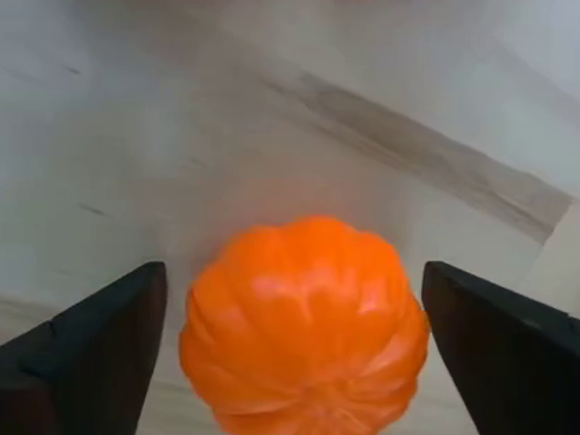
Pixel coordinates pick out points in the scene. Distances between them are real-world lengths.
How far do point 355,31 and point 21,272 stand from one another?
93 millimetres

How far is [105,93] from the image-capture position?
0.298 feet

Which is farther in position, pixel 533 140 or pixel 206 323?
pixel 533 140

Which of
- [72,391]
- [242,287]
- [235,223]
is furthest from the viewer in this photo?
[235,223]

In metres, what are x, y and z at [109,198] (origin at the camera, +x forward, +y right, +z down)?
(0.099, -0.041, -0.004)

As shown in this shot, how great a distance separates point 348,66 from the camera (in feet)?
0.325

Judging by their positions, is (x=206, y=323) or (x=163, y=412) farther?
(x=163, y=412)

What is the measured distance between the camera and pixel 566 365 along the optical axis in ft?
0.223

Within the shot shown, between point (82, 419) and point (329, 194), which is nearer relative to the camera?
point (82, 419)

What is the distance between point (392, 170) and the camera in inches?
4.35

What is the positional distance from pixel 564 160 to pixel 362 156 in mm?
55

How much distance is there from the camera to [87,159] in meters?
0.095

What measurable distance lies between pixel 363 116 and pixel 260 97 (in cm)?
2.4

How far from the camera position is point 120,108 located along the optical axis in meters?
0.093

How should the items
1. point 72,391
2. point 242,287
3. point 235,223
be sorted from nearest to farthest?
point 72,391
point 242,287
point 235,223

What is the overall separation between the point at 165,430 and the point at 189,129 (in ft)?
0.280

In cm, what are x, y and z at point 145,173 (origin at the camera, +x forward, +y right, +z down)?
(9.9, -3.2, -1.0)

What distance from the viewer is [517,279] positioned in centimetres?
13.0

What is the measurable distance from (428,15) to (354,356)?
73mm

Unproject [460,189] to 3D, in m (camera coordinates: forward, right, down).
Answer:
(0.116, 0.043, -0.007)

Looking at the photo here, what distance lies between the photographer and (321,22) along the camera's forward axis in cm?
9.4

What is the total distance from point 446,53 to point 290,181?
4.6cm

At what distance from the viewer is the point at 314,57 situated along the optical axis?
9.7 centimetres
